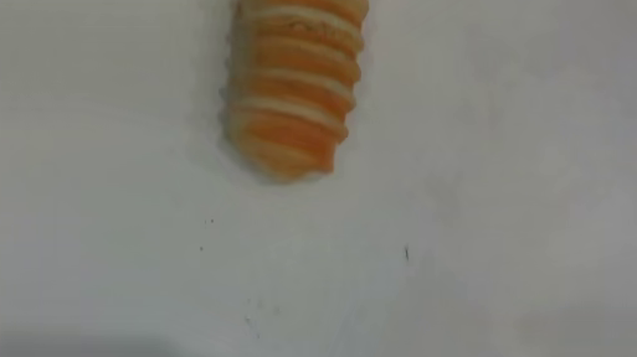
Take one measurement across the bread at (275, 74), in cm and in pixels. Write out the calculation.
Physical span ≈ 6.0 cm
Opposite edges: (231, 71), (355, 82)
Span in the image = √((355 - 231)² + (82 - 71)²) = 124 px
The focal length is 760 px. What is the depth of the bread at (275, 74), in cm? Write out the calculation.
Distance = focal length · physical span / span in the image = 760 · 6.0 / 124 = 36.8 cm
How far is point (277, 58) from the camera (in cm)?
35.4
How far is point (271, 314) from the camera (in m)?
0.38
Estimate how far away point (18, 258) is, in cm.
36.0
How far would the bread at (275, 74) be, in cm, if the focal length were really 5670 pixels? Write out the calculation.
Distance = focal length · physical span / span in the image = 5670 · 6.0 / 124 = 274.4 cm
